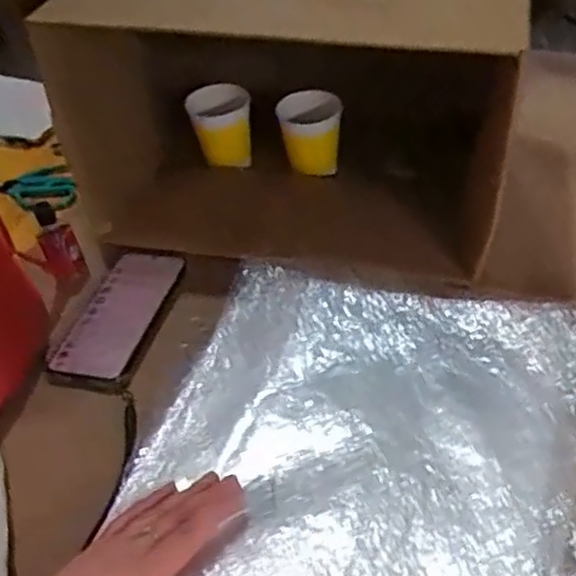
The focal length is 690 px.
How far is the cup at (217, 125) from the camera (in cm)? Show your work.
Edges: (217, 83), (217, 167)
True size across the line of sight ≈ 9.6 cm
Size in pixels = 167 - 83 = 84 px
Depth = focal length · true size / size in pixels = 690 · 9.6 / 84 = 78.9 cm
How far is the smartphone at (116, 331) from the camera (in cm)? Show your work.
Edges: (149, 253), (83, 384)
True size across the line of sight ≈ 13.8 cm
Size in pixels = √((149 - 83)² + (384 - 253)²) = 147 px
Depth = focal length · true size / size in pixels = 690 · 13.8 / 147 = 64.8 cm
